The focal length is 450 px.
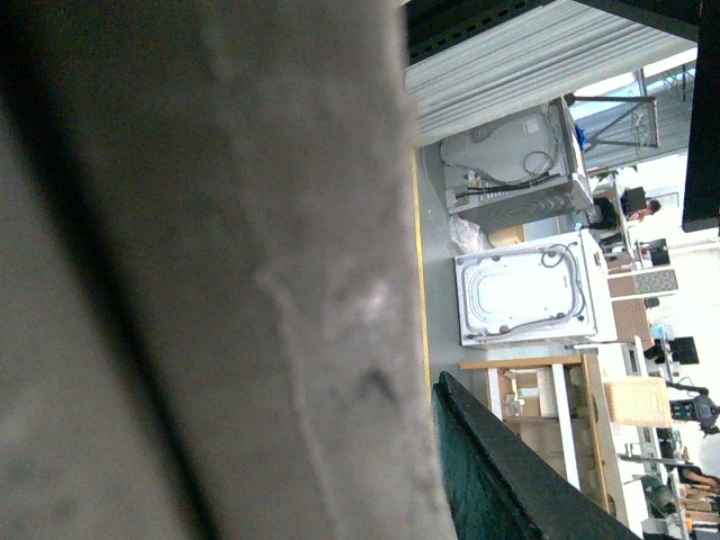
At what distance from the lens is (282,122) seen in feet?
0.166

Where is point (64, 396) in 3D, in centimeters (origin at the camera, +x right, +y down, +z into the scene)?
(-3.1, 1.3, 4.7)

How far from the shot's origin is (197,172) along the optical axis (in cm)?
4.9

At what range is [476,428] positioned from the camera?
81 mm

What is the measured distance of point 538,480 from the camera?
71 mm

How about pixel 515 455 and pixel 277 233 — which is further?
pixel 515 455

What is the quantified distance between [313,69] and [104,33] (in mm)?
22

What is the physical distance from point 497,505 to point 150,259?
0.061m

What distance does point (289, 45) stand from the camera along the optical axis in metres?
0.050

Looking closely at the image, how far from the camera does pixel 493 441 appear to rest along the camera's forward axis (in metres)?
0.078

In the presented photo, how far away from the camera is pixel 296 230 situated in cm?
5.3

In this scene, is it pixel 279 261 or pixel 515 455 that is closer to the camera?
pixel 279 261

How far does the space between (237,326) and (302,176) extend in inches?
0.75

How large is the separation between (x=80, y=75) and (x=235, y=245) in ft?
0.078

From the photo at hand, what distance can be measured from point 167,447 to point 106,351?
0.57 inches

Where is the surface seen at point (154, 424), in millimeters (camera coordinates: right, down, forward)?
(-25, 18, 54)

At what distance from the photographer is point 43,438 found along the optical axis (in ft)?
0.147

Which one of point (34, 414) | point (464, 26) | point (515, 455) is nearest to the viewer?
point (34, 414)

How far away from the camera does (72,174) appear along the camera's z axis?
49 millimetres

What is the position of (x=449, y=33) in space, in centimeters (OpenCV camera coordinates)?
(13.9, -37.2, 68.7)

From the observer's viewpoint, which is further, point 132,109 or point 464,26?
point 464,26

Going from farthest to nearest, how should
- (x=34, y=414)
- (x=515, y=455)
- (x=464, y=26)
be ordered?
(x=464, y=26) > (x=515, y=455) > (x=34, y=414)

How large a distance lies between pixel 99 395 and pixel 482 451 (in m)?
0.058
